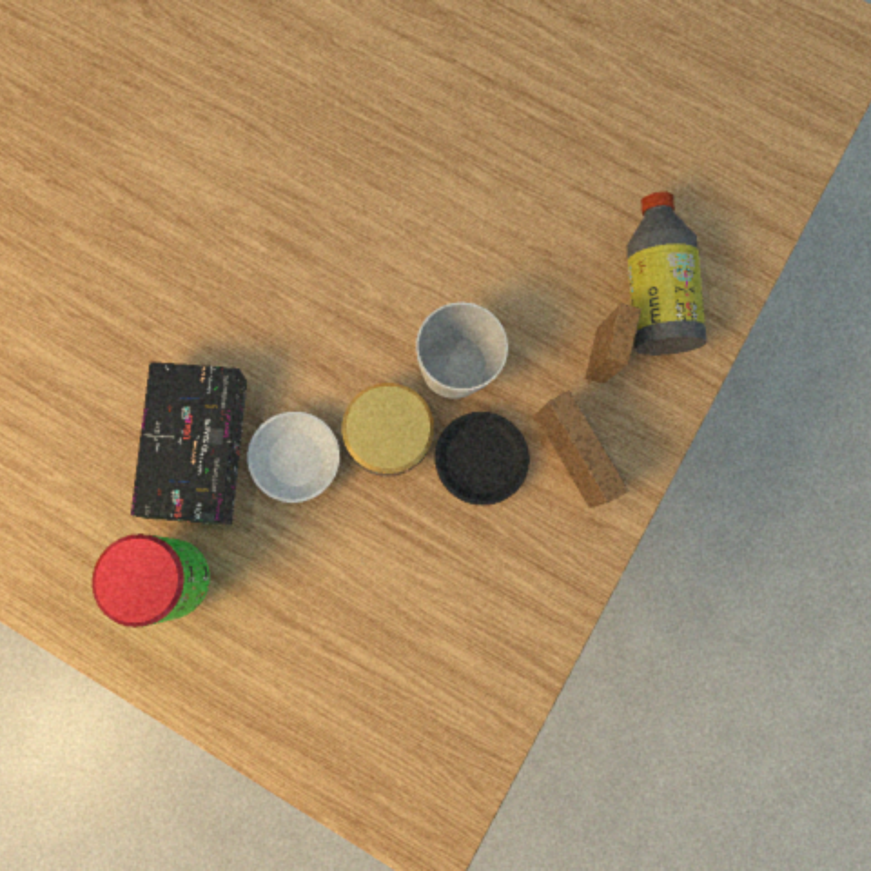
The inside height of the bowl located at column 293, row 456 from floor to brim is 1.9 centimeters.
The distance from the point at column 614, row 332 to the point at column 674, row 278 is 8.4 centimeters.
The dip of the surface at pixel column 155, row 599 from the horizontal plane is 0°.
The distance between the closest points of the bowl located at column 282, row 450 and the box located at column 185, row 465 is 1.2 centimeters.
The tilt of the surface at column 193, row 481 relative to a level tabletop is 0°.
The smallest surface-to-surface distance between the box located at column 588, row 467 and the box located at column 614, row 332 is 3.9 centimeters.
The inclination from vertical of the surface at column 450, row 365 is 90°.
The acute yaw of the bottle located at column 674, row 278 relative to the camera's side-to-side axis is 88°.
